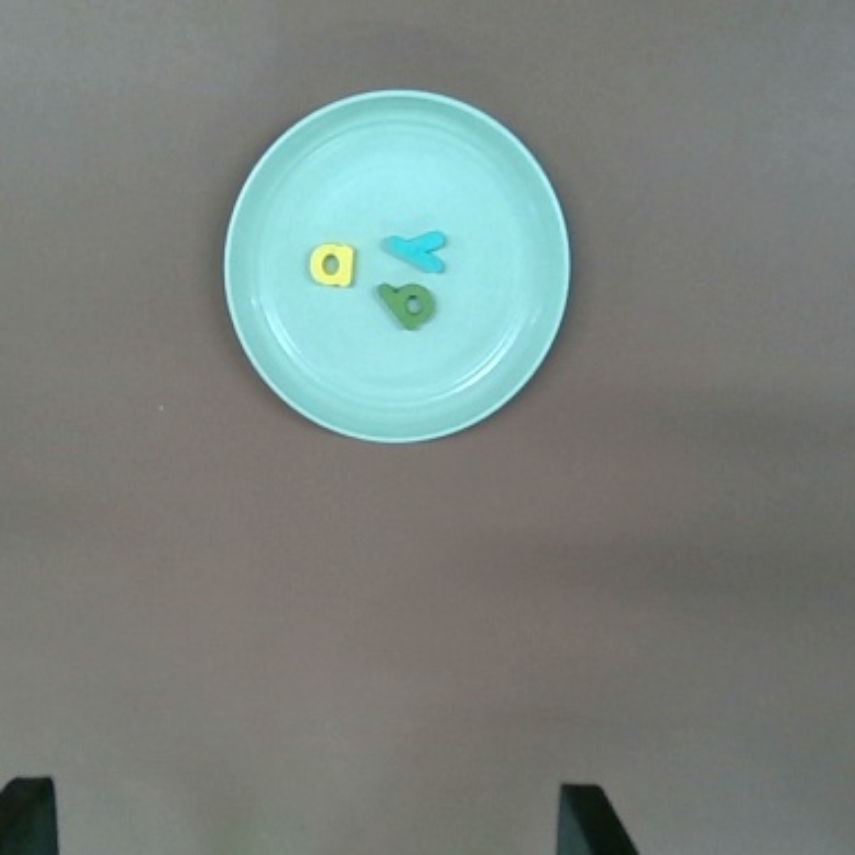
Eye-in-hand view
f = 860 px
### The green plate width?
20.0 centimetres

